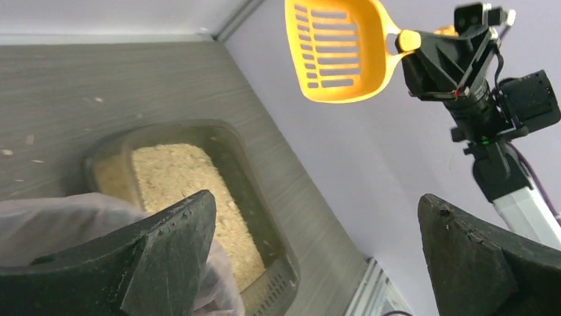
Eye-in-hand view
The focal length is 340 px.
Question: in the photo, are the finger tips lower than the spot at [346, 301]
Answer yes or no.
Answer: no

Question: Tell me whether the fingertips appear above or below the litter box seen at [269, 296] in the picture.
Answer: above

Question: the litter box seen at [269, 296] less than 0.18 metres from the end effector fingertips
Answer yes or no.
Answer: no

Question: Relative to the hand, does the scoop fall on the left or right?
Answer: right

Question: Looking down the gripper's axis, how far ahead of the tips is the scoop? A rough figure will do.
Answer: 0.23 metres

